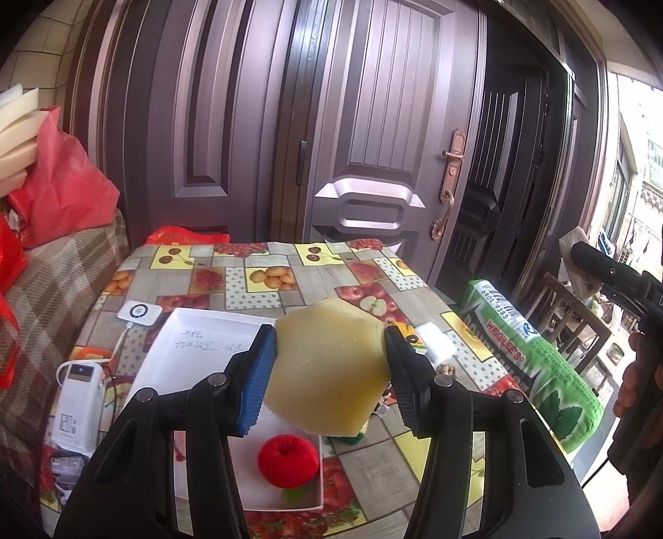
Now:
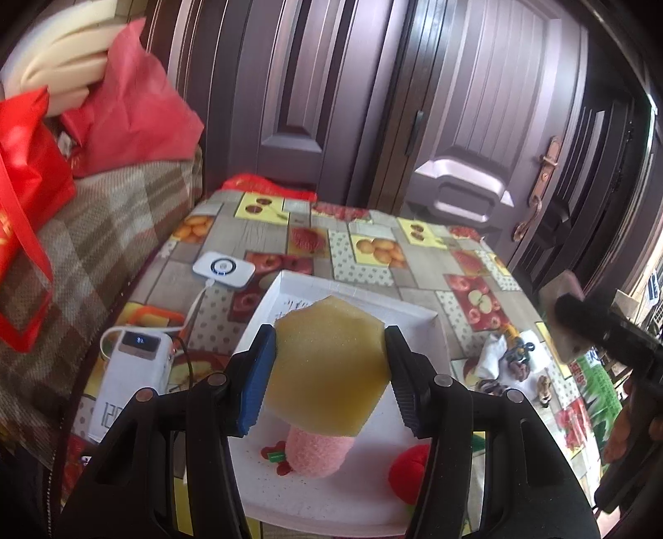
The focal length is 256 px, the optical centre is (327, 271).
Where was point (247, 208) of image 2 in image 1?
[160, 260]
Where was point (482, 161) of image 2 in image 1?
[381, 172]
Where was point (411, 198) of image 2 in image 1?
[316, 221]
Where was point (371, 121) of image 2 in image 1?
[265, 159]
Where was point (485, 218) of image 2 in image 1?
[396, 224]
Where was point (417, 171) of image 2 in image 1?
[317, 195]
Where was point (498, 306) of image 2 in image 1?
[395, 307]
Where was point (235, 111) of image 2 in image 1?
[150, 169]
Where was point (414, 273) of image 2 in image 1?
[303, 292]
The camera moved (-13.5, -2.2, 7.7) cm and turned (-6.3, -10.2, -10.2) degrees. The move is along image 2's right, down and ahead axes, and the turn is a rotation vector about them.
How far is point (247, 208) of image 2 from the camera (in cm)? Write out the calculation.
Match in image 1: (160, 260)
Lens distortion: too large to triangulate
Depth by eye: about 55.3 cm
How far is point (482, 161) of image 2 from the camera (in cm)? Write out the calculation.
Match in image 1: (381, 172)
Lens distortion: too large to triangulate
Depth by eye: about 78.9 cm
